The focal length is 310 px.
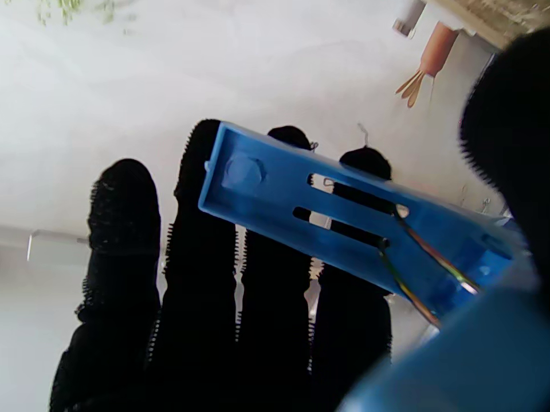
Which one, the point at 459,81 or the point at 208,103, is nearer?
the point at 208,103

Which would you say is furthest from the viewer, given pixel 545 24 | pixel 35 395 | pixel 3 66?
pixel 35 395

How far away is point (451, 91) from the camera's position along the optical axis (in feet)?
2.511

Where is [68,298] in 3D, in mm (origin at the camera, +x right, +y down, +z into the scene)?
(-424, 190, 624)

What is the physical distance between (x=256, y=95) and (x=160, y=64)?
180 mm

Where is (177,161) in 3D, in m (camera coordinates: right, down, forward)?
(-0.191, -0.088, 0.603)

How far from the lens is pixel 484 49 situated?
29.41 inches

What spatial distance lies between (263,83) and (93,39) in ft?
0.962

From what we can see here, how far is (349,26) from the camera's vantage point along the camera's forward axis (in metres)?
0.613

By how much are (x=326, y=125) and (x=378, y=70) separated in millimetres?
159

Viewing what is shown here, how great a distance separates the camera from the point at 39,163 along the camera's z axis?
0.519m

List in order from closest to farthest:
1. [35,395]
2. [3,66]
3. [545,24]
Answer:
[3,66], [545,24], [35,395]

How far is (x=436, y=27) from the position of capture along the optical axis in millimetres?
679

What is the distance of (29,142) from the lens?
50.1 cm

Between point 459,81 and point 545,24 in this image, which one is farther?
point 459,81

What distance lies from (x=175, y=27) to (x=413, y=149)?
0.605 meters

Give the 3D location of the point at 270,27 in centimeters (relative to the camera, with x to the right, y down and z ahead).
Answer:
(-0.8, -32.4, 56.5)

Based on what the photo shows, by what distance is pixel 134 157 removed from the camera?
572 millimetres

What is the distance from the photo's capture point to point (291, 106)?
640 mm

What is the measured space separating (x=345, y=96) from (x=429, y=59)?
0.220 metres

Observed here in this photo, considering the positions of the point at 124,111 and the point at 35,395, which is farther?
the point at 35,395

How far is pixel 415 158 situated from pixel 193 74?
0.577 m

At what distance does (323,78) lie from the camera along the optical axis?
2.096 feet
